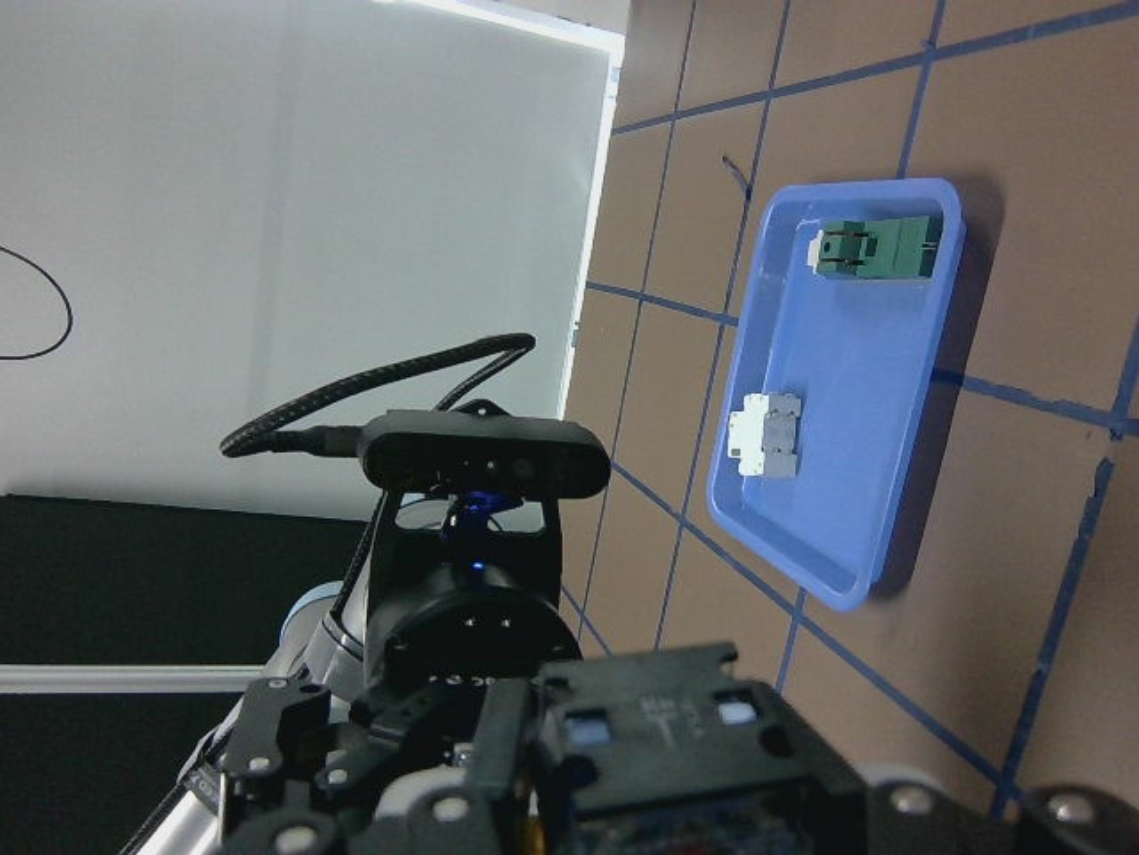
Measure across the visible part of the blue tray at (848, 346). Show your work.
Real size ≈ 33.3 cm
Edges: (785, 571), (873, 182)
Size in the image = √((873 − 785)² + (571 − 182)²) = 399 px
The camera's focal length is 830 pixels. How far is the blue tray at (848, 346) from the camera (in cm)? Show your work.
Distance = focal length × real size / size in the image = 830 × 33.3 / 399 = 69.3 cm
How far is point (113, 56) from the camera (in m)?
1.840
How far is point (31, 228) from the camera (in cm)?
187.9
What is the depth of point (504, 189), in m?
2.135
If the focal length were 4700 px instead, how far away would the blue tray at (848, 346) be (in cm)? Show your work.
Distance = focal length × real size / size in the image = 4700 × 33.3 / 399 = 392.3 cm
